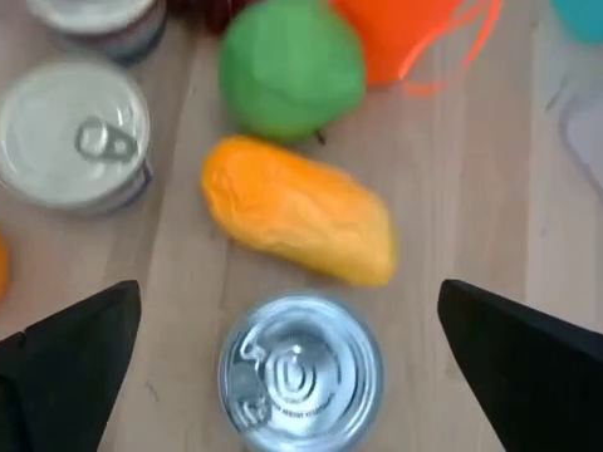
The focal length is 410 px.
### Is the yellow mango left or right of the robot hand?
right

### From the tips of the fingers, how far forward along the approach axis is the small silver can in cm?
7.1

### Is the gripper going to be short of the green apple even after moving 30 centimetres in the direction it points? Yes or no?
no

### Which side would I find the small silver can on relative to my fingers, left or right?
right

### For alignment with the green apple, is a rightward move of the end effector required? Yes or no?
yes

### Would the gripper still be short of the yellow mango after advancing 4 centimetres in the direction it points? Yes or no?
yes

